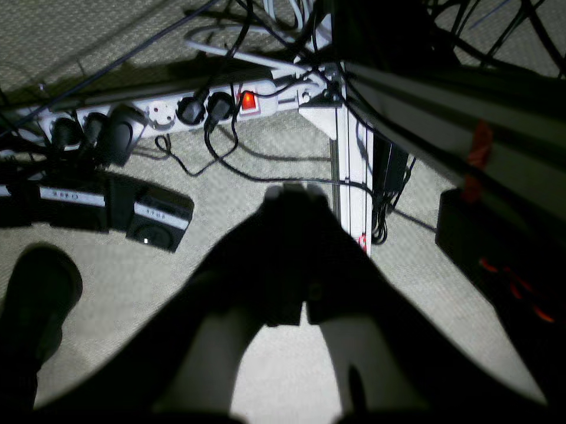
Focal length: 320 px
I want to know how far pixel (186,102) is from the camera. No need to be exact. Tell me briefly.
From the viewpoint of this photo, pixel (186,102) is 43 cm away.
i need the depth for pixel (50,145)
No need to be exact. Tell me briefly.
Pixel (50,145) lies at roughly 44 cm from the camera.
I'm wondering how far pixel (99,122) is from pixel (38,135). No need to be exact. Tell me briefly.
The 3D distance between pixel (38,135) and pixel (99,122) comes to 9 cm.
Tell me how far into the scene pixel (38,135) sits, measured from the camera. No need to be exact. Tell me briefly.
The estimated depth of pixel (38,135) from the camera is 44 cm.
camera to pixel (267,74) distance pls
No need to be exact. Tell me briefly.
In this image, the depth of pixel (267,74) is roughly 42 cm.
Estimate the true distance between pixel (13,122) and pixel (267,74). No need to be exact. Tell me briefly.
In the real scene, pixel (13,122) and pixel (267,74) are separated by 34 cm, point to point.
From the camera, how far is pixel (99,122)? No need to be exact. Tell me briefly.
Pixel (99,122) lies at roughly 43 cm from the camera.
